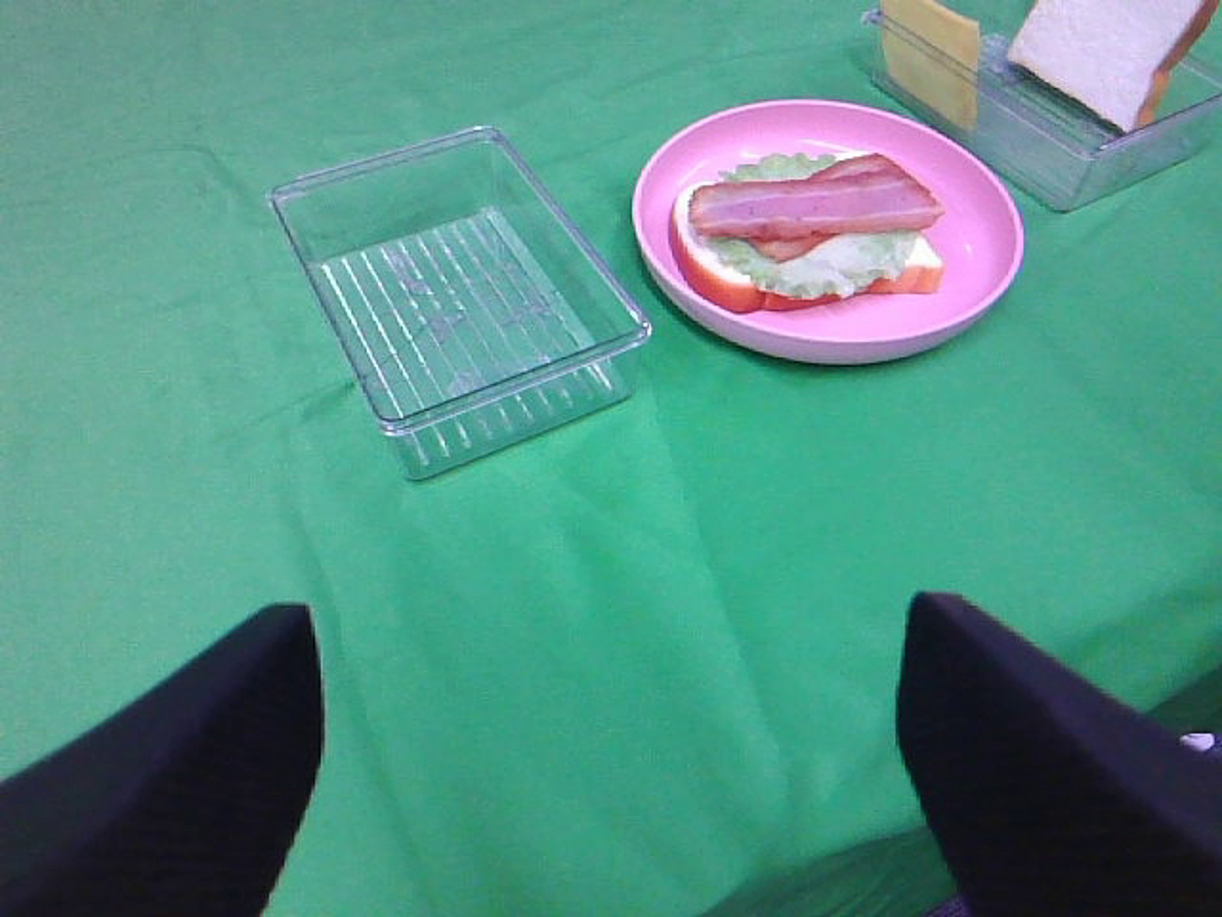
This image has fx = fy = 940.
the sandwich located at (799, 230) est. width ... 5.6 inches.
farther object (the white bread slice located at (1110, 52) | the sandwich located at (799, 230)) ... The white bread slice.
